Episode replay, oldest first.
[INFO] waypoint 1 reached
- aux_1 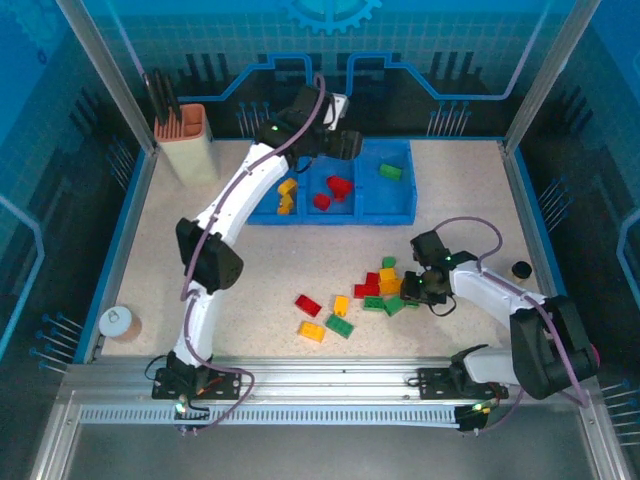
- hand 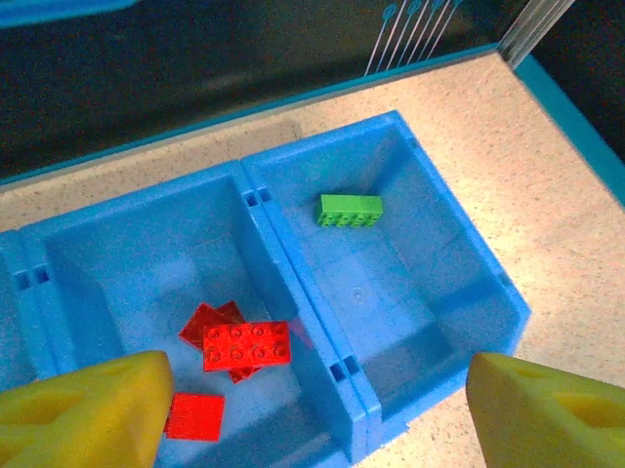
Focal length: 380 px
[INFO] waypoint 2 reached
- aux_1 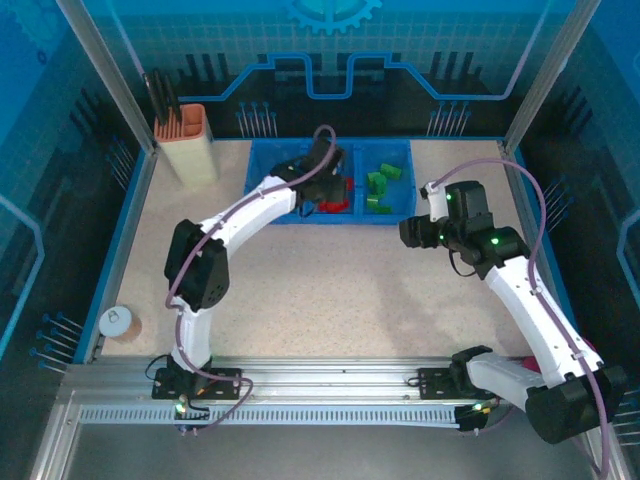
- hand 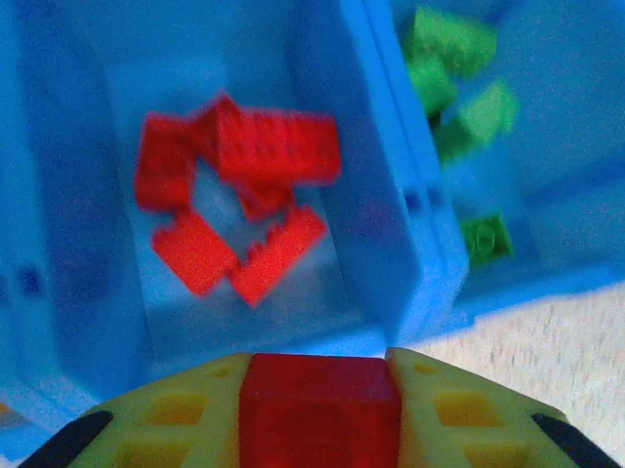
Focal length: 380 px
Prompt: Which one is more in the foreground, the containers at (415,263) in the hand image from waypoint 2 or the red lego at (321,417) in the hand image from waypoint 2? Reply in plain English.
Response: The nearer one is the red lego.

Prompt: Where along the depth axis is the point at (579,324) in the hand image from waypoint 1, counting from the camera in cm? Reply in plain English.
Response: It's 42.1 cm away.

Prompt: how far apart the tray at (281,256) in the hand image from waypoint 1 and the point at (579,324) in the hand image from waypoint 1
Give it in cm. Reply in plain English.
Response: Around 36.6 cm, point to point.

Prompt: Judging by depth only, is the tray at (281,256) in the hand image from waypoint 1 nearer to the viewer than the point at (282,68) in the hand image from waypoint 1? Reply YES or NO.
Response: YES

